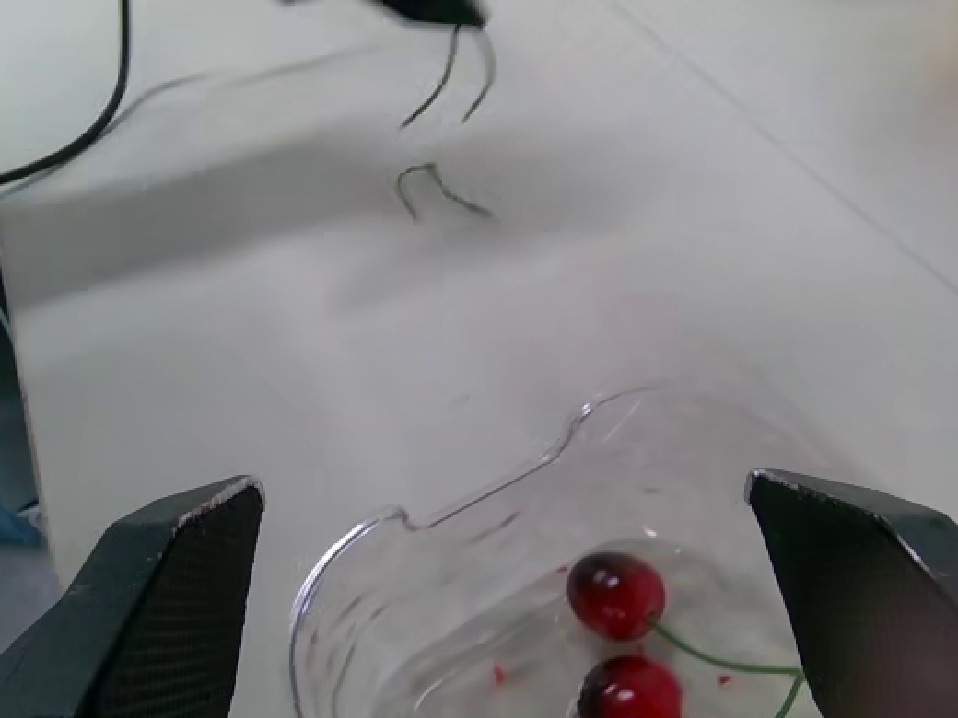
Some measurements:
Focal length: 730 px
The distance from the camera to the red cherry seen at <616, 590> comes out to nine inches.
